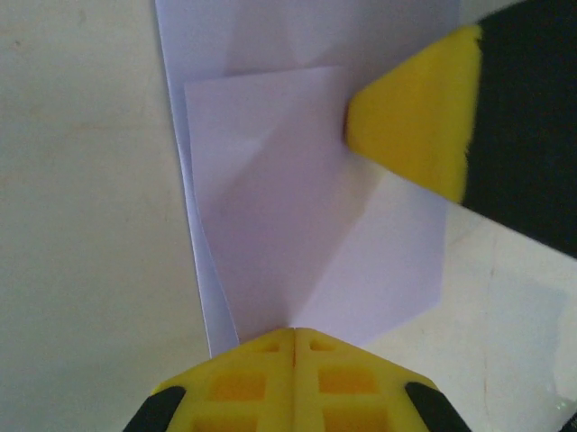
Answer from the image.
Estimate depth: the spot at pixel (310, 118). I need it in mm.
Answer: 93 millimetres
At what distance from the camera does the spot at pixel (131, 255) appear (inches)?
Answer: 3.0 inches
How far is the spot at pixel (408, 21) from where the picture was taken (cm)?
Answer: 10.4 centimetres
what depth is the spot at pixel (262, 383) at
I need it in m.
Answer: 0.071 metres
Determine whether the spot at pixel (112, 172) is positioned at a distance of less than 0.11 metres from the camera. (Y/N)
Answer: Y
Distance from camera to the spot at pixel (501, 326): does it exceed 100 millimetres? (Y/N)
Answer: Y
